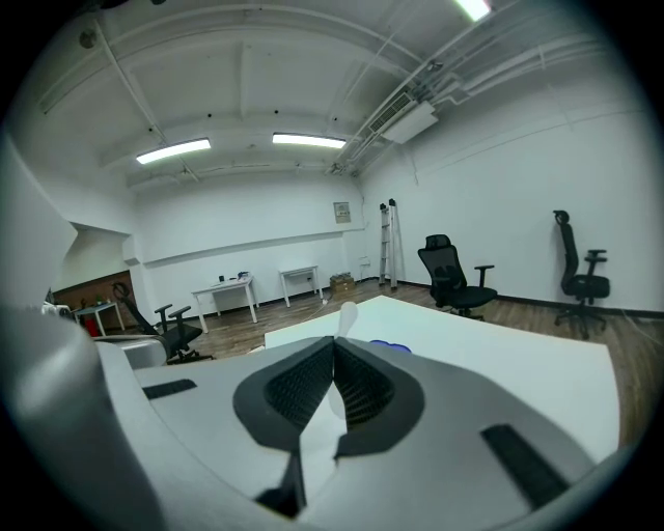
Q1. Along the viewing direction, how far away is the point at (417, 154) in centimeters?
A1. 225 centimeters

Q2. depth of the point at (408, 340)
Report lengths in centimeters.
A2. 39 centimeters

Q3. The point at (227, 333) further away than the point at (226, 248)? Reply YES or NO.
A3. NO

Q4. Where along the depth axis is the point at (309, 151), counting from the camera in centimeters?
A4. 289 centimeters

